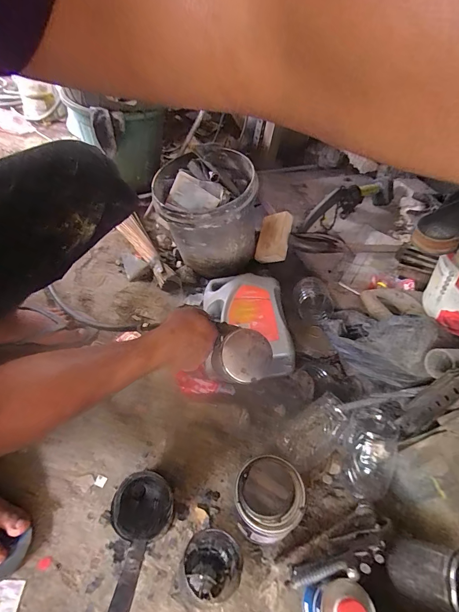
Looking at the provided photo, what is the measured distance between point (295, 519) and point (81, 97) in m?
1.100

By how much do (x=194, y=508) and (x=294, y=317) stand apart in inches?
17.55

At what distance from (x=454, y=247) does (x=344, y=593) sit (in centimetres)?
55.9

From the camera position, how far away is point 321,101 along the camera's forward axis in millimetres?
153

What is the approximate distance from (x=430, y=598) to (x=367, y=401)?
31.0 centimetres

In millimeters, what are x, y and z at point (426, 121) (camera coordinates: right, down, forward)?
(82, -77, 137)

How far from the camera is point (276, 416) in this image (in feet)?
2.329

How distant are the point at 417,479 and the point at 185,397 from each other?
0.452 m

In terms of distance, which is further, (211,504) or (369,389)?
(369,389)

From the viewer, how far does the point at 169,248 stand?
1027mm

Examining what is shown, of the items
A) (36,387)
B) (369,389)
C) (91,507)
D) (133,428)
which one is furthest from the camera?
(369,389)

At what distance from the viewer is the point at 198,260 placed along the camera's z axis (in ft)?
2.992

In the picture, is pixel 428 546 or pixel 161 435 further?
pixel 161 435

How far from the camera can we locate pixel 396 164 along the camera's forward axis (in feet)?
0.547

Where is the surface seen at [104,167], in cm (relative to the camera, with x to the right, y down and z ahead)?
(-18.8, -20.8, 49.2)

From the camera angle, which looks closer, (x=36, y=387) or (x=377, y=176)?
(x=36, y=387)

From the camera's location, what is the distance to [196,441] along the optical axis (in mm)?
661

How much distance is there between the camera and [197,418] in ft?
2.274

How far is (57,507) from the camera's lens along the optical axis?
0.564m

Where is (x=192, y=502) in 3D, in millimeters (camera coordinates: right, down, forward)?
(-66, 351, 587)

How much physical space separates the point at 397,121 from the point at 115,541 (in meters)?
0.672

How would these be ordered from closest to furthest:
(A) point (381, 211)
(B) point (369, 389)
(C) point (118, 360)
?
1. (C) point (118, 360)
2. (B) point (369, 389)
3. (A) point (381, 211)

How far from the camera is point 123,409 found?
0.680 metres
